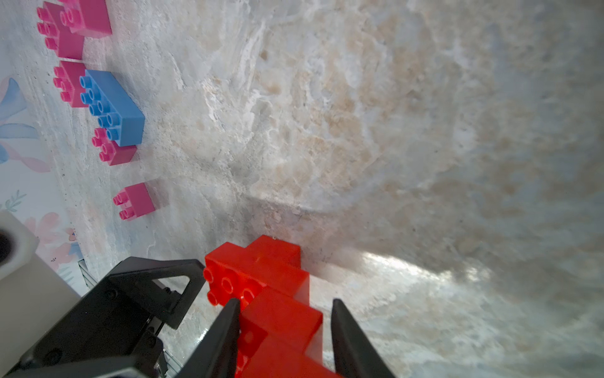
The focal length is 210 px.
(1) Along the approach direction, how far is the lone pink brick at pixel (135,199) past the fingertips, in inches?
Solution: 5.1 in.
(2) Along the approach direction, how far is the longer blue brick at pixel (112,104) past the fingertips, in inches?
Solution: 5.1 in.
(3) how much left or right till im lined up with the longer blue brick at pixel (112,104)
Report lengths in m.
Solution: Left: 0.154 m.
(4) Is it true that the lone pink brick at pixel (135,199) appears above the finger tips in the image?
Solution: Yes.
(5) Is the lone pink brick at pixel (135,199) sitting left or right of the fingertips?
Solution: Left.
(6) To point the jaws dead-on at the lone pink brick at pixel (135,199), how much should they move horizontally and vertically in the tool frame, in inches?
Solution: Left: 6.4 in, down: 0.8 in.
